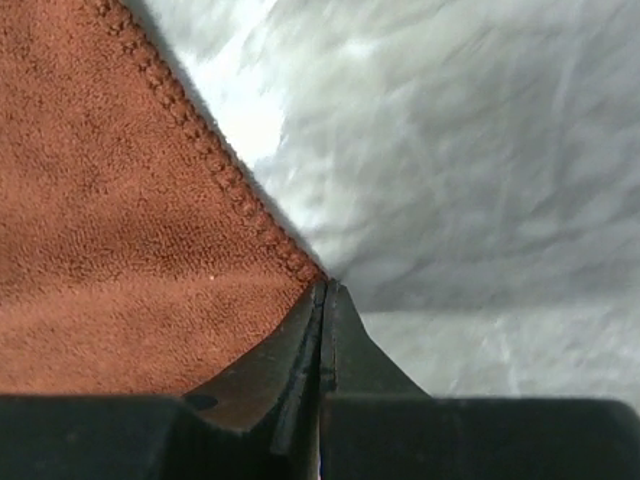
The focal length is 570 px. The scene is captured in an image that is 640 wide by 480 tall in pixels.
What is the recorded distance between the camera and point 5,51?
126 millimetres

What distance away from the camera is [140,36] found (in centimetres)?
12.1

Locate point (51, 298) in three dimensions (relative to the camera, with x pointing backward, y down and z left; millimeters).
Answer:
(-164, 17, 76)

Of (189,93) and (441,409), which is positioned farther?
(189,93)

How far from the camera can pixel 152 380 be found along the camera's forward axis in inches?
6.99

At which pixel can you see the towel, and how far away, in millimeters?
(19,174), 143 millimeters

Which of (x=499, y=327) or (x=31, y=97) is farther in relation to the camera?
(x=499, y=327)

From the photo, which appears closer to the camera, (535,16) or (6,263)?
(535,16)

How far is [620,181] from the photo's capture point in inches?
4.98

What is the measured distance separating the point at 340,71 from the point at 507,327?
0.267 ft

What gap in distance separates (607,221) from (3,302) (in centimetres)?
16.6

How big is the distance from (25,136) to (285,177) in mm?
63

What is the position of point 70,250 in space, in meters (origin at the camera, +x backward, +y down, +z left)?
(-0.154, 0.003, 0.066)

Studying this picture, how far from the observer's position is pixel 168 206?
142 mm

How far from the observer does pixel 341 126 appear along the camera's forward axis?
5.02 inches

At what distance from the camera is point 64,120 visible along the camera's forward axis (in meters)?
0.13

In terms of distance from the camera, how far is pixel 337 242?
5.64 inches

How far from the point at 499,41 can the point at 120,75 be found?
0.08m
